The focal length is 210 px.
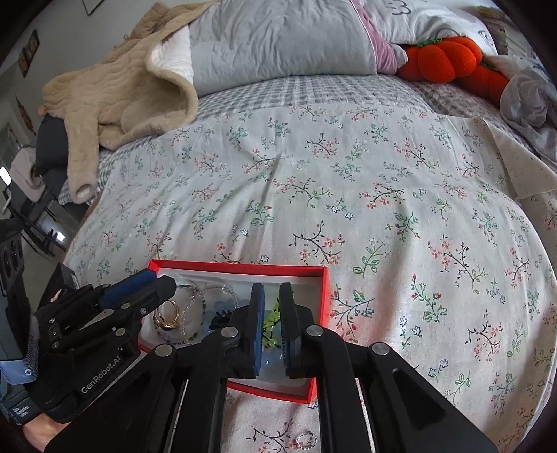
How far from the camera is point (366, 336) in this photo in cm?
15.6

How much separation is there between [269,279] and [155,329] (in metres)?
0.127

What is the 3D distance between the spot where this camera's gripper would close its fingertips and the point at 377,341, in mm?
104

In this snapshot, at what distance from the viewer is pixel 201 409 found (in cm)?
4.0

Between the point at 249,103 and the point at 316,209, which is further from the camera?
the point at 249,103

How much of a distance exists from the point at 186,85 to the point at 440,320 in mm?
634

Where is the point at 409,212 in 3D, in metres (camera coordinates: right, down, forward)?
(0.155, -0.026, 0.206)

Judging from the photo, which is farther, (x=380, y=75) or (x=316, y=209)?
(x=380, y=75)

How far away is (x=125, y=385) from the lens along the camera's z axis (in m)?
0.042

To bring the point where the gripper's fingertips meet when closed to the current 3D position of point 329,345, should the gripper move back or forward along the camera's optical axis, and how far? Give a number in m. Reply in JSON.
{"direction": "back", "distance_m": 0.062}

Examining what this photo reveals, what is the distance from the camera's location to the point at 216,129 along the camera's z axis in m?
0.394

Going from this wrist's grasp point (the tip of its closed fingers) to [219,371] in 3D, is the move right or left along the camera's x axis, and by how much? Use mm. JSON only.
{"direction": "left", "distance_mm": 18}

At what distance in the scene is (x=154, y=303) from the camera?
0.134 m

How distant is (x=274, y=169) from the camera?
0.323 m

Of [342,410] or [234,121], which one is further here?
[234,121]

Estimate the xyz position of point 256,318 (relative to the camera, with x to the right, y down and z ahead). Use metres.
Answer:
(-0.007, 0.036, 0.087)

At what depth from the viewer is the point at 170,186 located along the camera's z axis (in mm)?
384

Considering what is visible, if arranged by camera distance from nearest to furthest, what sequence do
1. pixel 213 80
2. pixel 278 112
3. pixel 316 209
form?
pixel 316 209 → pixel 278 112 → pixel 213 80

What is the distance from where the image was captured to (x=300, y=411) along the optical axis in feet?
0.433

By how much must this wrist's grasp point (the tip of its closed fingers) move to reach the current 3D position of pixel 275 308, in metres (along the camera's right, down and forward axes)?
(0.001, 0.016, 0.020)

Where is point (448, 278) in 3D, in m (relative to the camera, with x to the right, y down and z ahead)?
(0.176, 0.043, 0.157)

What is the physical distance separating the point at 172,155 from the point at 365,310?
1.573ft

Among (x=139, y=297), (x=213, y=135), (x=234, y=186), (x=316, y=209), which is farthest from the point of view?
(x=213, y=135)

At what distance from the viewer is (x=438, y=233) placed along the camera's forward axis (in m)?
0.185

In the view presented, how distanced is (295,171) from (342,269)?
0.564ft

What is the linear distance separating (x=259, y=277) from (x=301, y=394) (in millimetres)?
96

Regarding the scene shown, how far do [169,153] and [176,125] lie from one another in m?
0.069
